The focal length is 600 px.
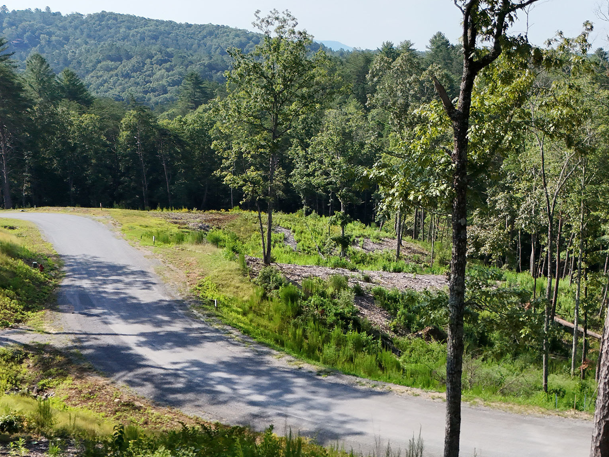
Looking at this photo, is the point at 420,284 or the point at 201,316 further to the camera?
the point at 420,284

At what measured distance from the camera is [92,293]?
73.7 ft

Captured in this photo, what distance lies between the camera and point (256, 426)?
1175 centimetres

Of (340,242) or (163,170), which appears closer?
(340,242)

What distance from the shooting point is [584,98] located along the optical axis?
81.9 feet

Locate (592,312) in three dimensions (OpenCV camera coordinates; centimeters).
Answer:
(1282, 369, 2491)

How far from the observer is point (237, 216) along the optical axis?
38.4 m

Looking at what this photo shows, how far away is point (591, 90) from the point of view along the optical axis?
2679 centimetres

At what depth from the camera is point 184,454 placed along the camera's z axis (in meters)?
8.32

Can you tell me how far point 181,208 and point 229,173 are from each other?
31.8 meters

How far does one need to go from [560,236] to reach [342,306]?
10.8 metres

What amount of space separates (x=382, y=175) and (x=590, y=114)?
8.12 m

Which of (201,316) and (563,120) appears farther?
(201,316)

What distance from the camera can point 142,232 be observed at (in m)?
31.8

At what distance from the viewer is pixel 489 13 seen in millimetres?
6855

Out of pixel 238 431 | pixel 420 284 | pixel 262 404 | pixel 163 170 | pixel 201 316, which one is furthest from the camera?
pixel 163 170

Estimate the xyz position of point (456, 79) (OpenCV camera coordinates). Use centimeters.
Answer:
(1742, -1663, 6824)

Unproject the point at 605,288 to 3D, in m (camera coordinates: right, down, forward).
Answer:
(12.45, 2.43, 23.18)

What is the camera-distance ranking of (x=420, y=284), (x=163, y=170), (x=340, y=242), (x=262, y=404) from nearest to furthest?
(x=262, y=404) → (x=420, y=284) → (x=340, y=242) → (x=163, y=170)

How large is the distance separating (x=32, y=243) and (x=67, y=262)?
3604mm

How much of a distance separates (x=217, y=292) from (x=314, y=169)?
15.5 meters

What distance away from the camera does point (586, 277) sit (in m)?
26.2

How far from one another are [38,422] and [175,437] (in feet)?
10.6
